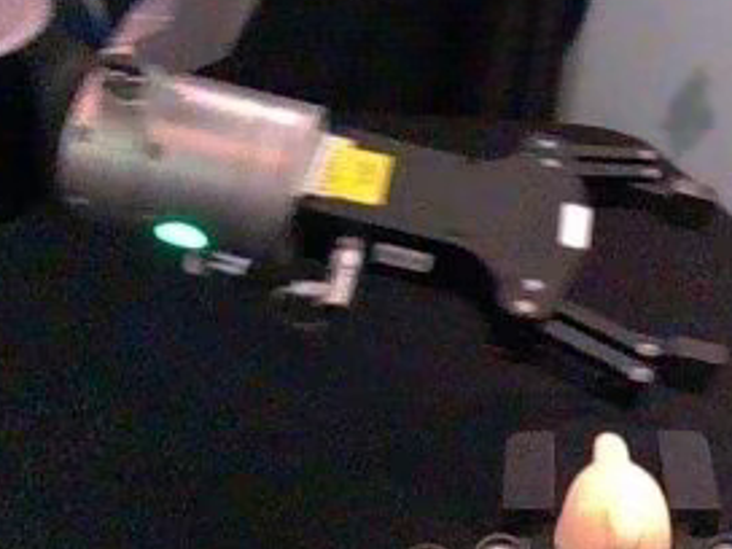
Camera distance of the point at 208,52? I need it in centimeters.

about 32.6 centimeters

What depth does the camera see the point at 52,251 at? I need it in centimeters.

about 58.3 centimeters

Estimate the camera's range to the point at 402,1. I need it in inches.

about 38.8 inches

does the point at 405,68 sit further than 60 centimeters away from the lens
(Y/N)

Y

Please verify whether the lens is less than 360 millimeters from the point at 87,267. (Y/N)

N

